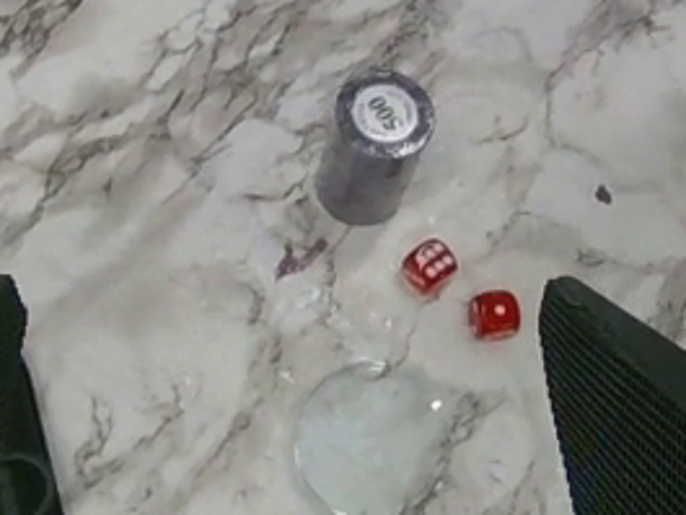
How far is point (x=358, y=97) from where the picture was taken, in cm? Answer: Estimated at 39.8 cm.
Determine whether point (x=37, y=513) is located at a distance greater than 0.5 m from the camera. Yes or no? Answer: No.
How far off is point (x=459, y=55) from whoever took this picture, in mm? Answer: It's roughly 491 mm from the lens.
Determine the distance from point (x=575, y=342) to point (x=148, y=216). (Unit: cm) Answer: They're about 33.1 cm apart.
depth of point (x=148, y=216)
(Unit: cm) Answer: Estimated at 43.9 cm.
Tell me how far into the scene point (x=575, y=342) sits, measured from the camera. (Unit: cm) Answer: Its depth is about 12.9 cm.
